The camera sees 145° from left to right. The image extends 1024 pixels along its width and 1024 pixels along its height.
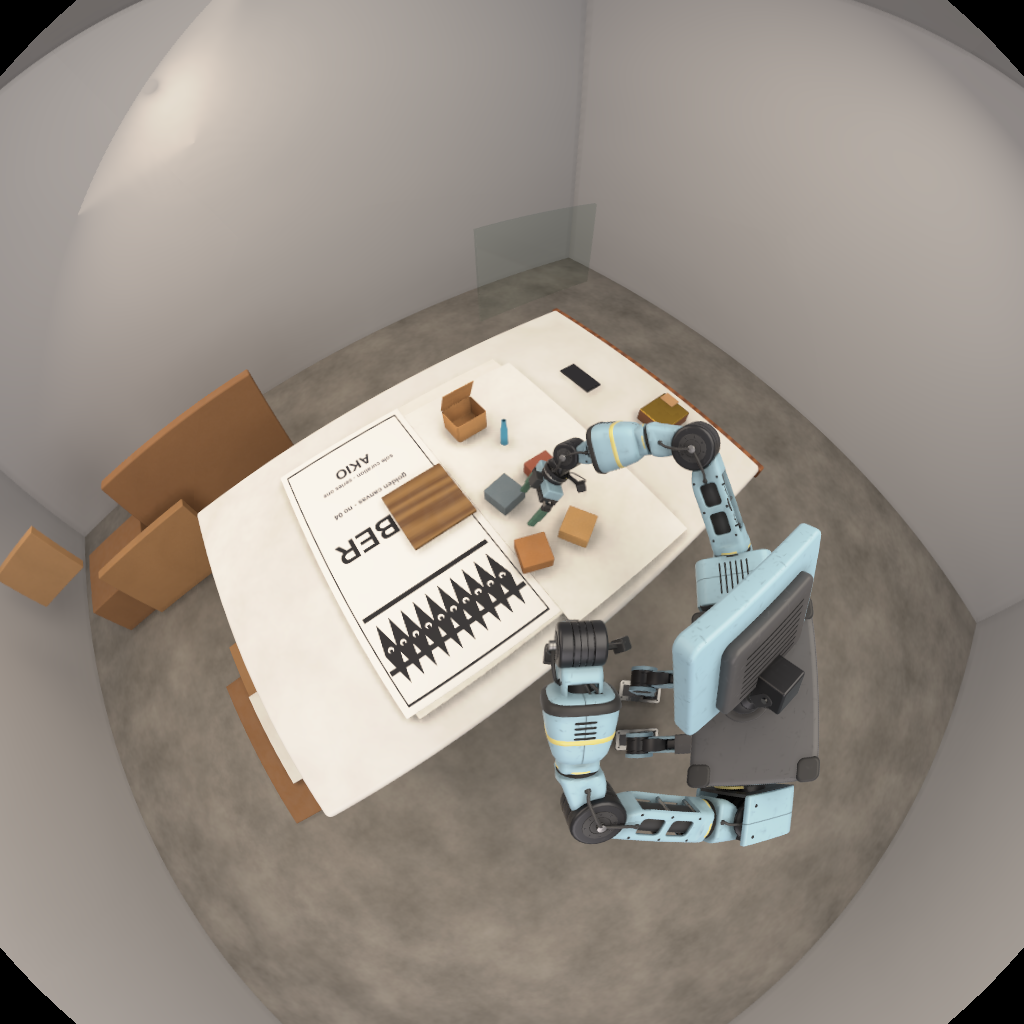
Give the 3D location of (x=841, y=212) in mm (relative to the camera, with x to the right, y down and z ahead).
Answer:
(1974, -1794, 1361)

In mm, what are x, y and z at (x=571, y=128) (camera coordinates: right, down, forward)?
(502, -3236, 2304)

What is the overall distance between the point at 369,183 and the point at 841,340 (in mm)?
3298

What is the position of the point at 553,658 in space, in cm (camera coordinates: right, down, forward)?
(5.9, 20.9, 55.1)

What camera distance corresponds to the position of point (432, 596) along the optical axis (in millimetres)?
1091

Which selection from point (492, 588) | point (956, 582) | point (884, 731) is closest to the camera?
point (492, 588)

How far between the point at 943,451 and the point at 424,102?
410.0 centimetres

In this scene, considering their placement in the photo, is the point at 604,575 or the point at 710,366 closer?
the point at 604,575

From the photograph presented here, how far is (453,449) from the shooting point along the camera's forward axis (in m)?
1.340

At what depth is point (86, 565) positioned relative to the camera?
6.145 ft

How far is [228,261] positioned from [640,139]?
3.042 m

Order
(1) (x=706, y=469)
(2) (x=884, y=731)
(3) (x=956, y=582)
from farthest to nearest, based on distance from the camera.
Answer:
(3) (x=956, y=582)
(2) (x=884, y=731)
(1) (x=706, y=469)

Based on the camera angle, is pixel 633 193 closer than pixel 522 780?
No

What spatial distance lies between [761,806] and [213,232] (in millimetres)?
3265

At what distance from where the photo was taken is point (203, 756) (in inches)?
54.80

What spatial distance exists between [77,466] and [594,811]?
3538mm

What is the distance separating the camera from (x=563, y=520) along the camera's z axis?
115.2cm

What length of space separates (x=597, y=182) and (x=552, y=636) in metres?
3.633

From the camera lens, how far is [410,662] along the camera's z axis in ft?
3.279

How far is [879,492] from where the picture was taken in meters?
2.174

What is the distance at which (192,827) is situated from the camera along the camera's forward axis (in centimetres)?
117.4

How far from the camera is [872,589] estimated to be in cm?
181.7
